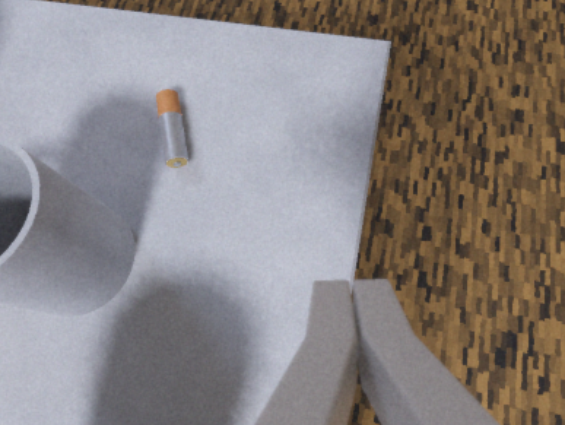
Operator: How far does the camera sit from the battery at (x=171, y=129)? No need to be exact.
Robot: 0.29 m
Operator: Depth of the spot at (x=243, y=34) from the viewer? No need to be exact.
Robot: 0.32 m
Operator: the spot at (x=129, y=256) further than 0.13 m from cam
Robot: yes
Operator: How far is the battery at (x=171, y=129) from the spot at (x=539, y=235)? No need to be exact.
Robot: 0.83 m
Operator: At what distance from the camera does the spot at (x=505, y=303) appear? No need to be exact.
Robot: 0.87 m
